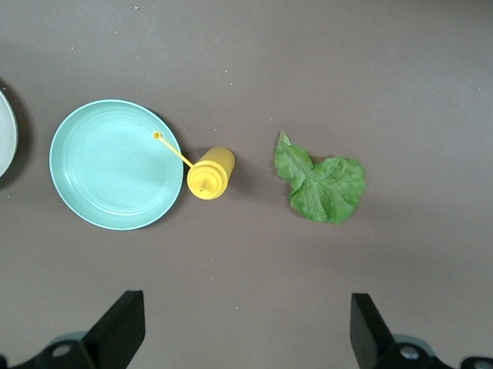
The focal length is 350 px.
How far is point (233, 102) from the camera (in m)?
0.54
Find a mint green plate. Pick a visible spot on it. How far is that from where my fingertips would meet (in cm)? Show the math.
Where the fingertips would meet: pixel (250, 301), depth ≈ 16.4 cm
Mint green plate: pixel (114, 175), depth ≈ 54.7 cm
Forward = object depth − fingertip depth = 54.7 − 16.4 = 38.3 cm
Right of the fingertips ≈ -23.8 cm
Down from the fingertips ≈ -5.6 cm
Distance = √(forward² + right² + down²) = √(38.3² + (-23.8)² + (-5.6)²) = 45.4 cm
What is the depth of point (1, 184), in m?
0.55
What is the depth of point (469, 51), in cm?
53.4
